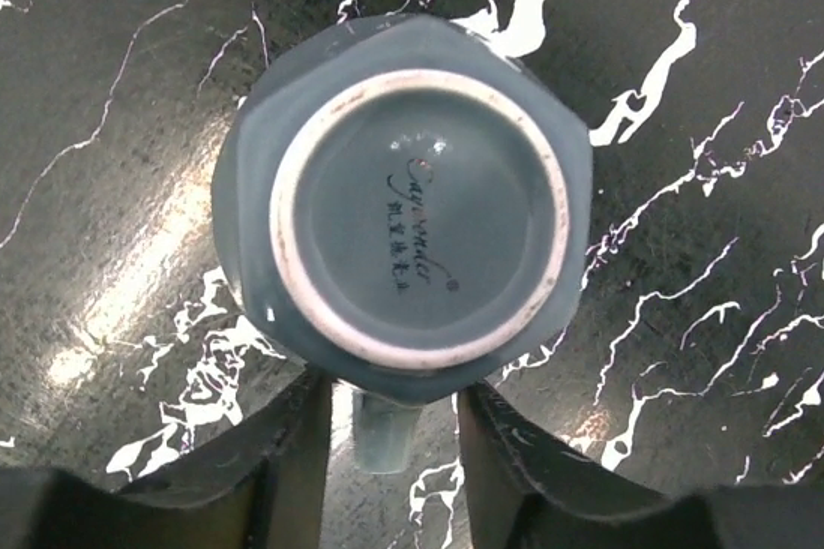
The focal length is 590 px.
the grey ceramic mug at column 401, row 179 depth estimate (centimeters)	9
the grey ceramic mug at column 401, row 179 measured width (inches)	2
